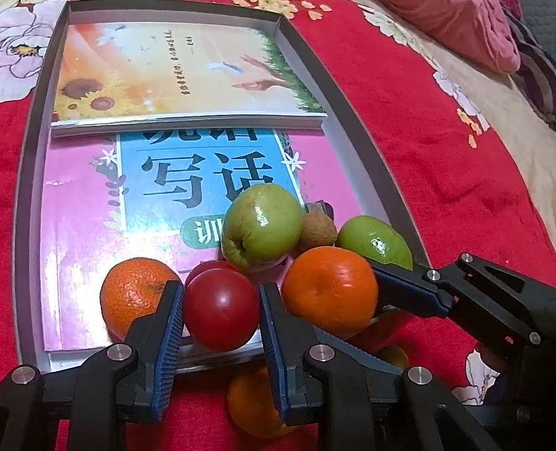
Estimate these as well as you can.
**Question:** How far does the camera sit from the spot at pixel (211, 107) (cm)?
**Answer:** 21.0 cm

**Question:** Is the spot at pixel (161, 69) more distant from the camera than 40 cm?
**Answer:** no

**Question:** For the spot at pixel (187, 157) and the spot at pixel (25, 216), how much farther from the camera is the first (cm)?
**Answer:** 7.5 cm

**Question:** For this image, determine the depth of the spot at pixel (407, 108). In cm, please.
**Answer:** 32.3 cm

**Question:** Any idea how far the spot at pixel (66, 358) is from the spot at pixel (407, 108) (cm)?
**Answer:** 37.0 cm

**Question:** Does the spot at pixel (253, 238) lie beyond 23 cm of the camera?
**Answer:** no

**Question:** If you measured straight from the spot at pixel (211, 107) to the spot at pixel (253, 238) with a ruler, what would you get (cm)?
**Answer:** 11.0 cm

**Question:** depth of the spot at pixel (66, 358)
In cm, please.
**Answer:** 11.7 cm

